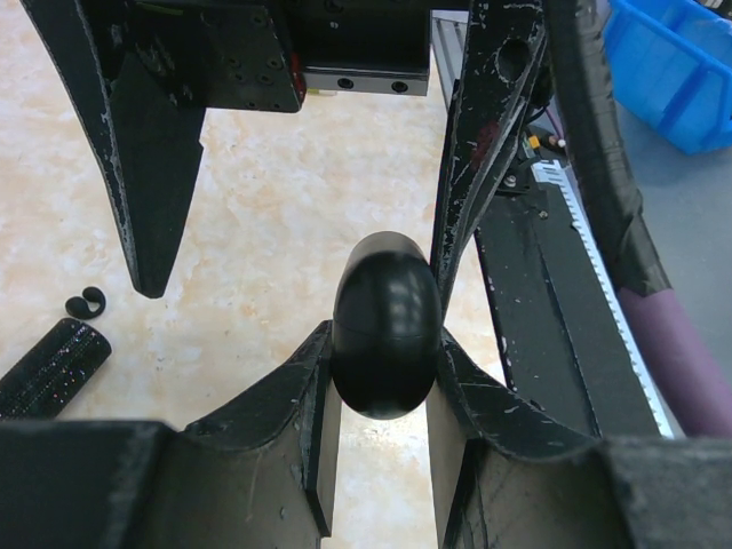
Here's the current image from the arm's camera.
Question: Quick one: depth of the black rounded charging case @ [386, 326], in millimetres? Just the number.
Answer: 102

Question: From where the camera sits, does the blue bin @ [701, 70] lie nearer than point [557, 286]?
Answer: no

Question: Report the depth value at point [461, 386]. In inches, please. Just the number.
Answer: 3.7

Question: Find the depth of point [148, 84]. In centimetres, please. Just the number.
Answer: 15.3

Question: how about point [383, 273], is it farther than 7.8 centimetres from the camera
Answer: yes

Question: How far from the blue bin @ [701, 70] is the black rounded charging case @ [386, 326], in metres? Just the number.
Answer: 0.690

